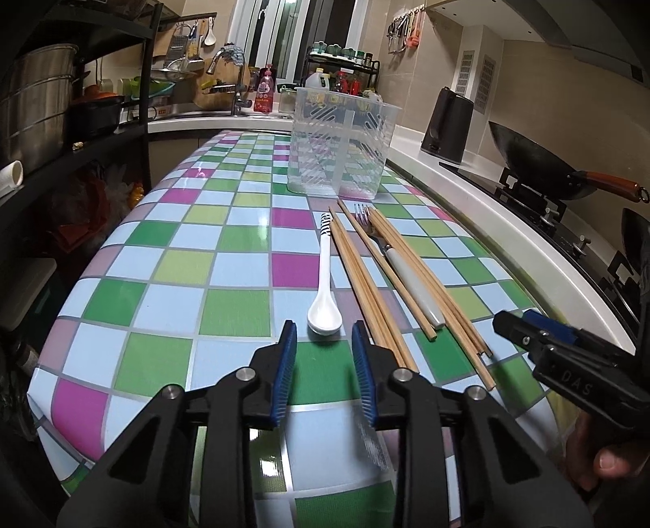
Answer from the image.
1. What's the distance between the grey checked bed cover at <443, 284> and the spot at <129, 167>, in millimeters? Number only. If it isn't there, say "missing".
missing
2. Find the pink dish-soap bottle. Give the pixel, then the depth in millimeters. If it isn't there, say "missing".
<265, 90>, 1046mm
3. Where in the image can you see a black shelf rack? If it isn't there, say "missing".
<145, 125>
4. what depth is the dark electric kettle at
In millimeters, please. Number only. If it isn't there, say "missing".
633
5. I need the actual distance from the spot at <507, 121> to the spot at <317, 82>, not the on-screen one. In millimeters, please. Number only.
919
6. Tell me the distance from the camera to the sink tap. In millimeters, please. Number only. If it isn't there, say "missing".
955
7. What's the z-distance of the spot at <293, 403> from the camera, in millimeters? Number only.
118
